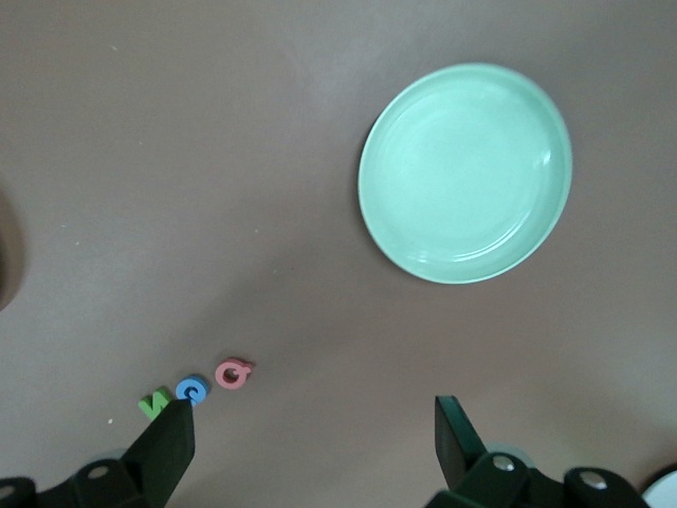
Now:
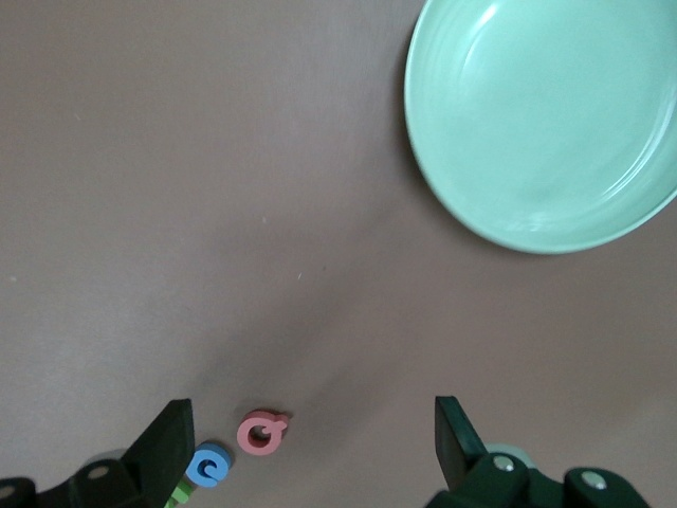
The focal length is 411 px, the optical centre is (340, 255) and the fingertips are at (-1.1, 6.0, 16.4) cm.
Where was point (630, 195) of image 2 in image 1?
[501, 252]
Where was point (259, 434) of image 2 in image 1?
[230, 374]
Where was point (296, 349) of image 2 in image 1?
[264, 320]
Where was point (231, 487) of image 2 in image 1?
[206, 407]
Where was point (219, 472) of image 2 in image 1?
[199, 396]
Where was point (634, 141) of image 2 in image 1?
[507, 219]
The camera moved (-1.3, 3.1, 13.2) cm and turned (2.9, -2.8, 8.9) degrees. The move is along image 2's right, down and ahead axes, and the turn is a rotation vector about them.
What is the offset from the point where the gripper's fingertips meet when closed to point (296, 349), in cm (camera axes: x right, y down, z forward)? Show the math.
Match in image 1: (264, 320)
Lens distortion: small
Corrected for the turn = (264, 320) rotated by (-2.9, 2.8, -8.9) degrees = (296, 350)
Disparity in y = 350 - 349 = 1 px, too small to triangulate
Estimated depth: about 29.6 cm
Right of the camera = (x - centre x) * depth / focal length = (296 - 340) * 29.6 / 411 = -3.2 cm
Down from the camera = (y - centre y) * depth / focal length = (349 - 255) * 29.6 / 411 = 6.8 cm
Offset = (right, down, depth) - fingertips = (-3.2, 6.8, 29.6) - (-1.1, 6.0, 16.4) = (-2.1, 0.8, 13.2) cm
Between the fingers? no
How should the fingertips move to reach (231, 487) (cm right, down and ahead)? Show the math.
Match in image 1: (206, 407)
Lens distortion: small
Corrected for the turn = (206, 407) rotated by (-2.9, 2.8, -8.9) degrees = (252, 447)
Disparity in y = 447 - 487 = -40 px
Pixels from centre = 447 - 255 = 192 px
Depth = (focal length * move down - pixels from centre * move ahead) / disparity = (411 * 3.1 - 192 * 13.2) / (-40) = (1274.1 - 2534.4) / (-40) = -1260.3 / (-40) = 31.5 cm
Right of the camera: about -8.5 cm
Down from the camera: about 18.0 cm
Offset = (right, down, depth) - fingertips = (-8.5, 18.0, 31.5) - (-1.1, 6.0, 16.4) = (-7.4, 12.0, 15.1) cm
Between the fingers? no
